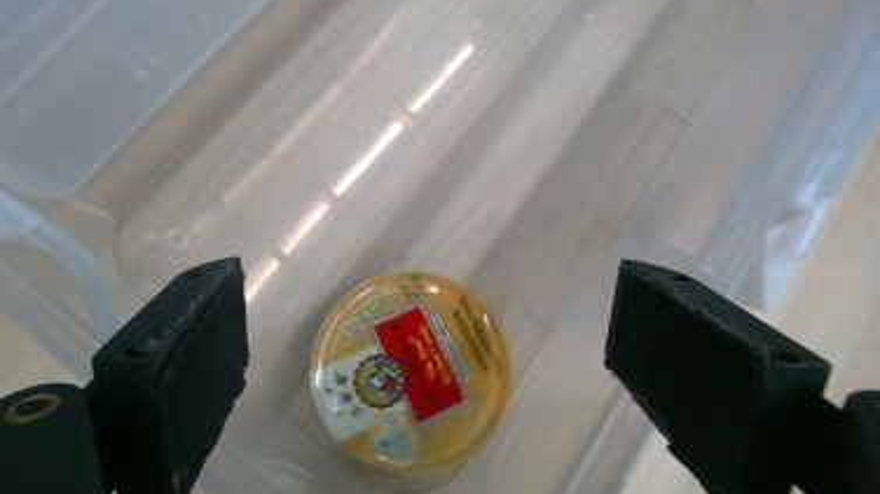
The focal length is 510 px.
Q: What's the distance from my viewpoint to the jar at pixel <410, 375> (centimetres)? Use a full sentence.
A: The depth of the jar at pixel <410, 375> is 17.7 centimetres.
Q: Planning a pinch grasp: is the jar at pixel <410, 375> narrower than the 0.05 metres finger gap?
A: Nope
